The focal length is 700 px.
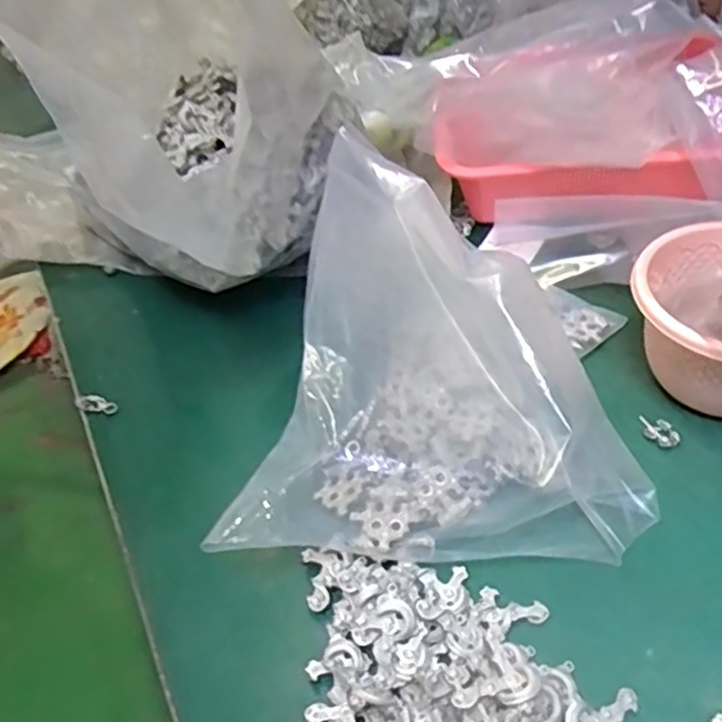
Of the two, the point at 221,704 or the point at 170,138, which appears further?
the point at 170,138

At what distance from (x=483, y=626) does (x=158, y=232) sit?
30.8cm

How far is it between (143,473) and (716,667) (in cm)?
39.6

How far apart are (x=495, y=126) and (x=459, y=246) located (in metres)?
0.179

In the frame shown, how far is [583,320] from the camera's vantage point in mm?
557

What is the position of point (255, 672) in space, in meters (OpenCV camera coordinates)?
(-0.060, 0.179, 0.397)

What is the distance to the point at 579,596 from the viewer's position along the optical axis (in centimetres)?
39.7

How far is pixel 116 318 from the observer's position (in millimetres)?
655

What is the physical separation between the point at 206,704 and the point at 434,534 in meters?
0.162

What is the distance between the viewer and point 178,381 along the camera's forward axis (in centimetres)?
60.5

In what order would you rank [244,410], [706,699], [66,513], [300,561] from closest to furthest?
[706,699] → [300,561] → [244,410] → [66,513]

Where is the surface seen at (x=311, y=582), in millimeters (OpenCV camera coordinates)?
(-30, 135, 421)

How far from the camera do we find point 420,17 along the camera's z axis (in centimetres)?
90.4

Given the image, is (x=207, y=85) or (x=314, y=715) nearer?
(x=314, y=715)

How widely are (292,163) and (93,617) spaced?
3.427 ft

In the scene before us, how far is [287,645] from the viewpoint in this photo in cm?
40.3

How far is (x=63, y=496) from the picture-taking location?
1.430 m

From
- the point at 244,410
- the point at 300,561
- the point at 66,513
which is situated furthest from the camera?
the point at 66,513

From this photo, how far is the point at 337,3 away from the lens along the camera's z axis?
0.906 metres

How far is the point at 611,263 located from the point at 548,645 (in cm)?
34.0

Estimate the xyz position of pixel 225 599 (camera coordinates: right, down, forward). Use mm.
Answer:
(-83, 147, 431)

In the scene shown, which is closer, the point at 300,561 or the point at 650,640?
the point at 650,640

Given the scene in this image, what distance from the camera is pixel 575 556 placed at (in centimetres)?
41.3
